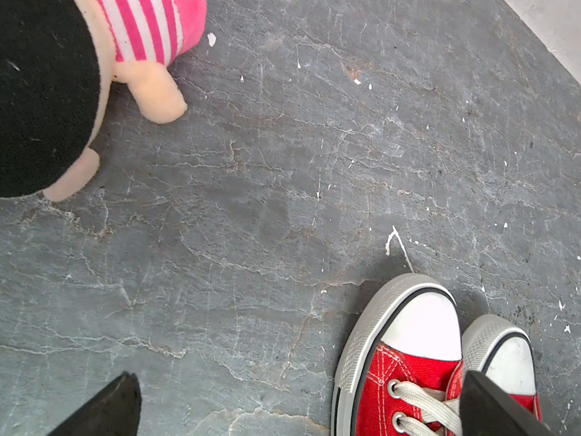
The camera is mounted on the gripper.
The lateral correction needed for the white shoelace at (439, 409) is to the right.
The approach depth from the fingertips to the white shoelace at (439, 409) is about 63 millimeters.
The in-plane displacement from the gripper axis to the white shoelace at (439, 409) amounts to 84 millimeters to the right and 101 millimeters down.
